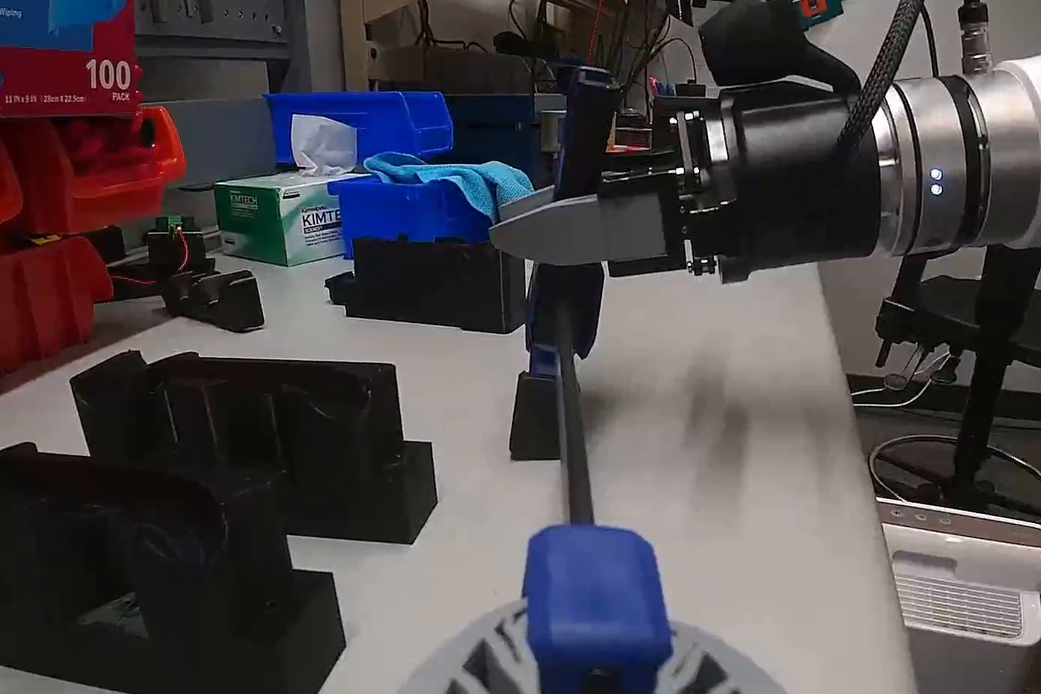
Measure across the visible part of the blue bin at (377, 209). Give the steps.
True size ≈ 12.4 cm
Opposite edges: (341, 218), (468, 203)
Apparent size = √((468 - 341)² + (218 - 203)²) = 128 px
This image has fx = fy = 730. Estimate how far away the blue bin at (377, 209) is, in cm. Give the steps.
Depth = focal length · true size / apparent size = 730 · 12.4 / 128 = 70.7 cm
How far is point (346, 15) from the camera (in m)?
1.108
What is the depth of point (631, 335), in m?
0.497
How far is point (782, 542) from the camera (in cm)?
26.8
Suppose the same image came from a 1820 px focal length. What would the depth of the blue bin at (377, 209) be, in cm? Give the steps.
Depth = focal length · true size / apparent size = 1820 · 12.4 / 128 = 176.3 cm
